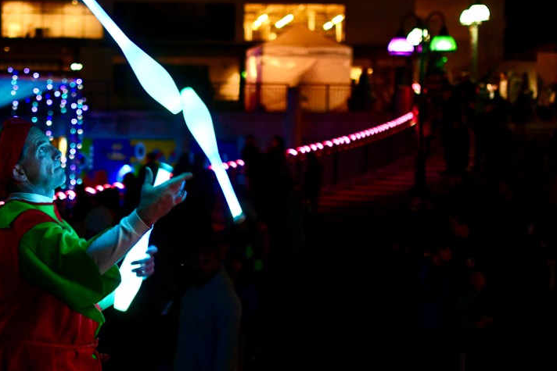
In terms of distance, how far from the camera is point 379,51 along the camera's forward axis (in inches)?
1467

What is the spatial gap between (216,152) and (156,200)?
277mm

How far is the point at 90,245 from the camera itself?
142 inches

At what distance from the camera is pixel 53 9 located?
36.5m

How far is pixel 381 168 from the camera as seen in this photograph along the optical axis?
68.3ft

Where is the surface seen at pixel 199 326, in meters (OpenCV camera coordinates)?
(-0.49, 0.88, 6.23)

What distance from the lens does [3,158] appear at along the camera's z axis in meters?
3.76

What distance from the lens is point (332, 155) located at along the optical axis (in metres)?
21.2

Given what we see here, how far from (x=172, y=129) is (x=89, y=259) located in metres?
24.7

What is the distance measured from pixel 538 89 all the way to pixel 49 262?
28994 millimetres

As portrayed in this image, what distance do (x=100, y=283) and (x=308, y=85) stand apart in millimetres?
26092

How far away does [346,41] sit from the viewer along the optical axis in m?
37.1

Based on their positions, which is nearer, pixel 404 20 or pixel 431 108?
pixel 404 20

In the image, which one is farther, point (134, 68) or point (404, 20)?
point (404, 20)

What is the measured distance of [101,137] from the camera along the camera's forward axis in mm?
28624

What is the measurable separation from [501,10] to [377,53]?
17.0 ft

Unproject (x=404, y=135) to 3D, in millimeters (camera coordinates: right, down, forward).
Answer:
(2837, -1124, 22875)

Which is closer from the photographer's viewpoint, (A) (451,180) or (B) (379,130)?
(A) (451,180)

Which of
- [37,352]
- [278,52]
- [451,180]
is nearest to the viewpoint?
[37,352]

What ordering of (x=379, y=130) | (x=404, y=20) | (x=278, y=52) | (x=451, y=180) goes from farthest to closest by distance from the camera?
1. (x=278, y=52)
2. (x=379, y=130)
3. (x=404, y=20)
4. (x=451, y=180)

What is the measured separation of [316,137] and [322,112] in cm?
167

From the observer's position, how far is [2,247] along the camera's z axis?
11.9 ft

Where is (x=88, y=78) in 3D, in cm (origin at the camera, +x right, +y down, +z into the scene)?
(-681, -385, 3595)
